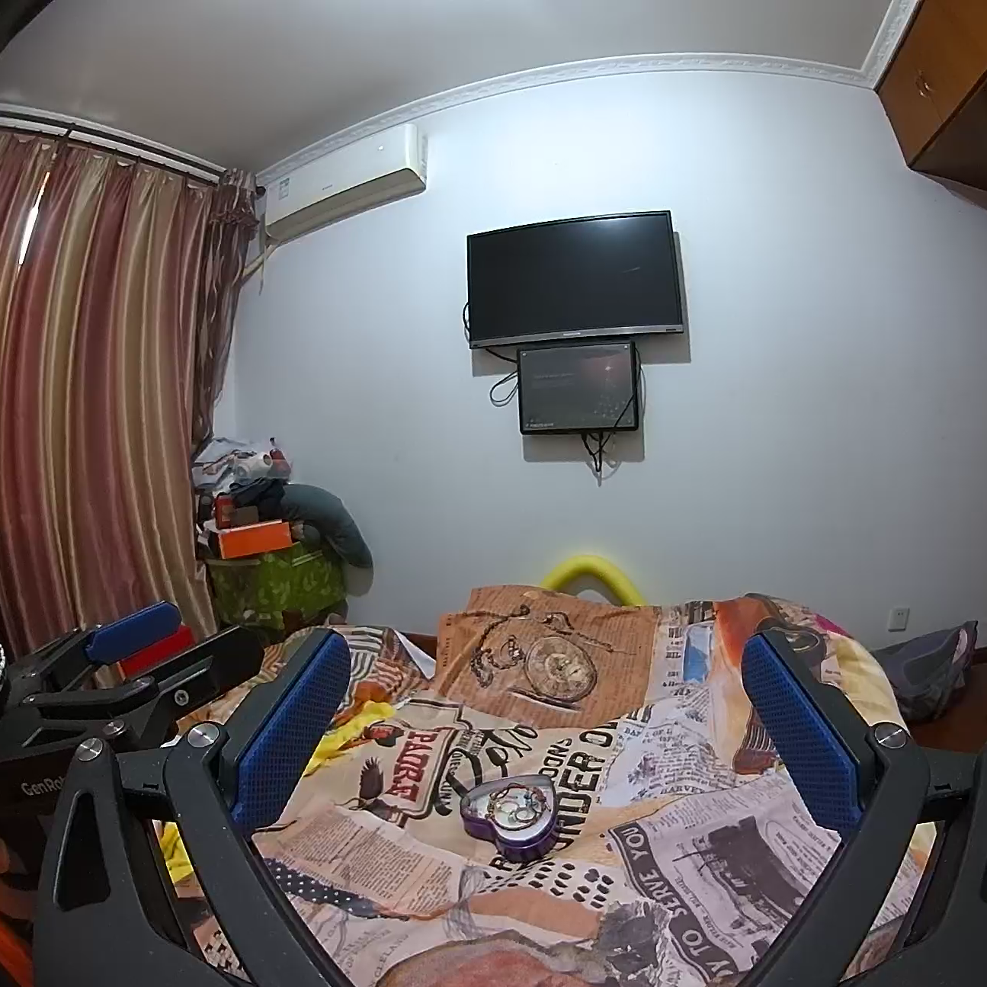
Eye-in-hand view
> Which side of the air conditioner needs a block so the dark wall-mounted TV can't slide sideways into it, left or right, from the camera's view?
right
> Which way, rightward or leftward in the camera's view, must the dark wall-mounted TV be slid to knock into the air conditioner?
leftward
